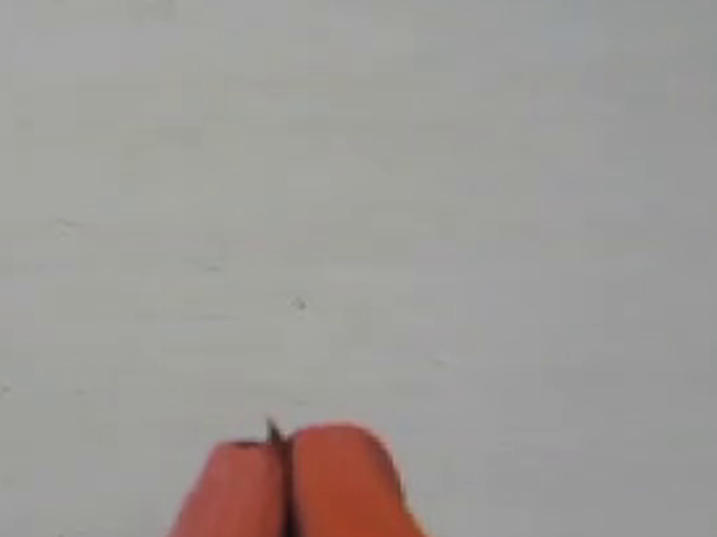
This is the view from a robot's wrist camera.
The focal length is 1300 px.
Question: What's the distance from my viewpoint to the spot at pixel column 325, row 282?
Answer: ~44.3 centimeters

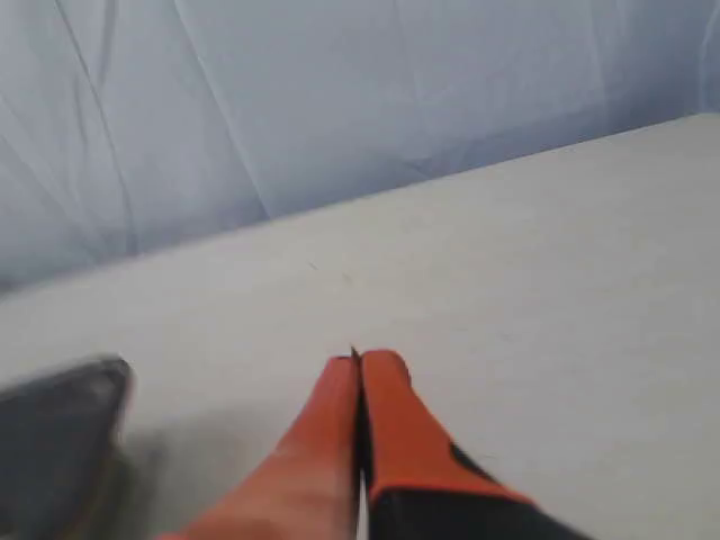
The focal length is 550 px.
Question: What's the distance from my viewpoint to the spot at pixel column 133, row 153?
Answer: ~75.4 centimeters

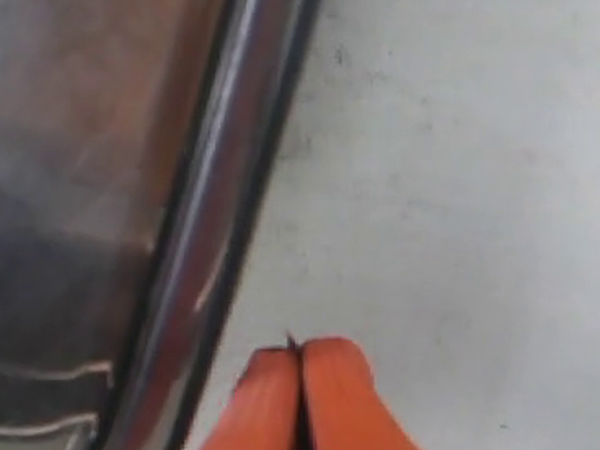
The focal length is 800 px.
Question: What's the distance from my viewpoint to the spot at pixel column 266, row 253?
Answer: ~17.9 centimeters

